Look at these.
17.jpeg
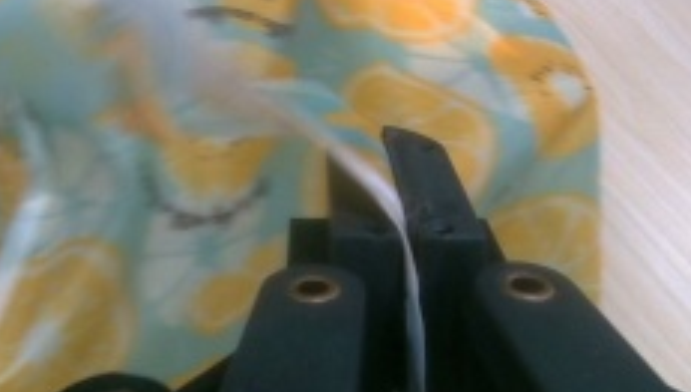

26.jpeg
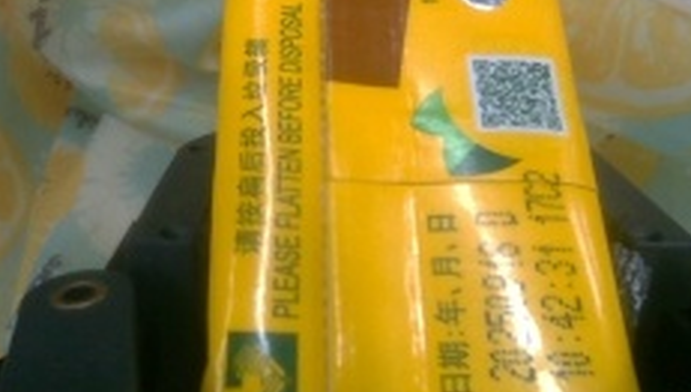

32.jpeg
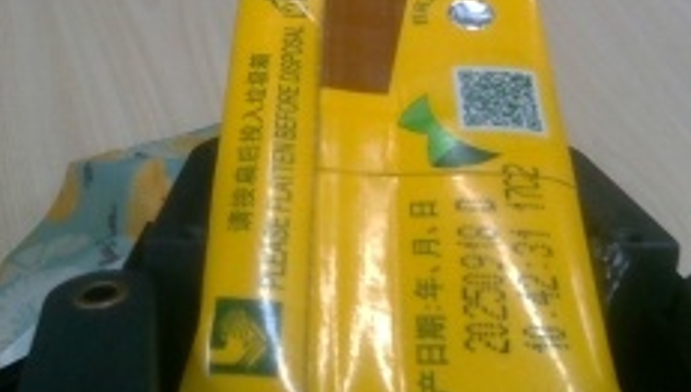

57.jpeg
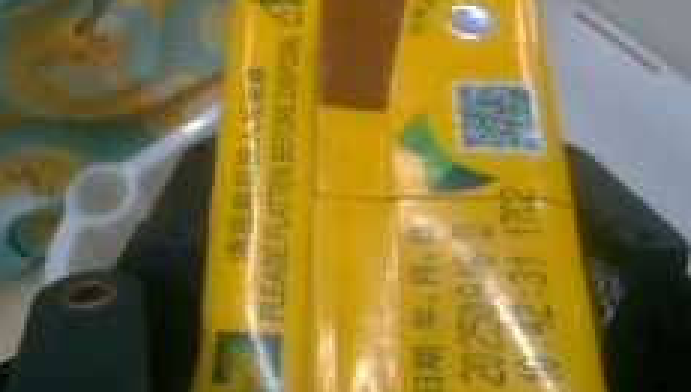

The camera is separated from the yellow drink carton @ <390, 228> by 7.2 cm.
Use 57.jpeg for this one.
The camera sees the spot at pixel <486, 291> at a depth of 7.0 cm.
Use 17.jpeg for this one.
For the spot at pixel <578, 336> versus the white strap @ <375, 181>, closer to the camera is the spot at pixel <578, 336>.
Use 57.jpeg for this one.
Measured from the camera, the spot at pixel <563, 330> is 6.9 cm away.
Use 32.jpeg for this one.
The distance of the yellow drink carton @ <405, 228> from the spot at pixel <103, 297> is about 3.3 cm.
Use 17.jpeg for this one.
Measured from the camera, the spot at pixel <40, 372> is 19.5 cm away.
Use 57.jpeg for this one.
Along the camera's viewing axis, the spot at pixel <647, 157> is 20.6 cm out.
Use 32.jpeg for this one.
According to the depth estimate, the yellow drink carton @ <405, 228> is 7.3 cm from the camera.
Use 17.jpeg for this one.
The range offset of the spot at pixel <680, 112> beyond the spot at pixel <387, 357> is 25.2 cm.
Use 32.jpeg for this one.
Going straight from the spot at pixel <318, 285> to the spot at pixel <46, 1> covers 32.9 cm.
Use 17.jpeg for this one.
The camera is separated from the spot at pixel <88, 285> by 19.9 cm.
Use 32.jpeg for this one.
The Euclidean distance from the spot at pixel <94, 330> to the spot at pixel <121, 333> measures 0.3 cm.
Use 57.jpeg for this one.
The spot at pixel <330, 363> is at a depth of 6.7 cm.
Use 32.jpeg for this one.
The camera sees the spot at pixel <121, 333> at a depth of 6.2 cm.
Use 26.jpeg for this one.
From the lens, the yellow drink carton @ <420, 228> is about 7.0 cm away.
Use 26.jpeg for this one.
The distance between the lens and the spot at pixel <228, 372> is 6.6 cm.
